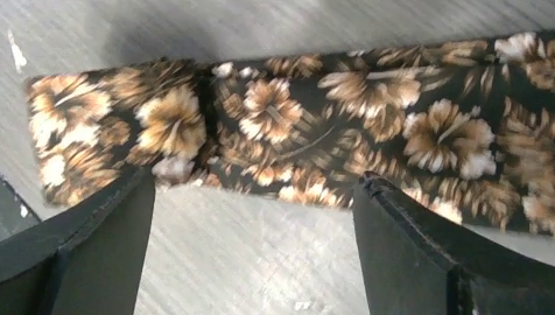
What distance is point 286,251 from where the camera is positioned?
8.31 inches

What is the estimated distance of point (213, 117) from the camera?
0.186 metres

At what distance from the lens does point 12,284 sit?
0.067m

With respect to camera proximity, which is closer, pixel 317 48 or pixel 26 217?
pixel 317 48

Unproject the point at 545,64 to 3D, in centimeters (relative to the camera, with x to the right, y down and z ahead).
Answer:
(6.5, -2.3, 12.4)

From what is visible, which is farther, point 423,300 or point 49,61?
point 49,61

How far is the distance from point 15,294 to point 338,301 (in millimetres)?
157

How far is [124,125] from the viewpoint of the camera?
168 mm

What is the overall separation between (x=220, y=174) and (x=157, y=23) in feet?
0.214

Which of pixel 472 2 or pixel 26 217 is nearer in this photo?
pixel 472 2

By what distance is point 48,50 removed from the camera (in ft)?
0.792

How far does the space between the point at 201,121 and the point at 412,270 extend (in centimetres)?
10.5

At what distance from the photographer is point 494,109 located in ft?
0.435

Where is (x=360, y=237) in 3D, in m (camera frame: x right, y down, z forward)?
(0.023, 0.022, 0.142)

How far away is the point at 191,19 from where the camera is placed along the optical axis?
0.187m

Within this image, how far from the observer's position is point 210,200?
0.730 feet

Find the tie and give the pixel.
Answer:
[423,125]

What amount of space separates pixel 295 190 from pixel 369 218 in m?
0.055
